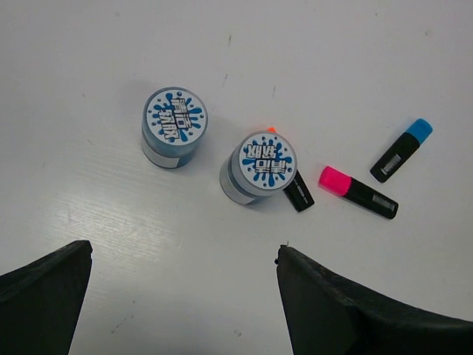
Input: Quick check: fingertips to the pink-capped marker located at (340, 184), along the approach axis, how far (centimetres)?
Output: 20.6
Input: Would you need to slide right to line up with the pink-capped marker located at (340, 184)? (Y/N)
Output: Y
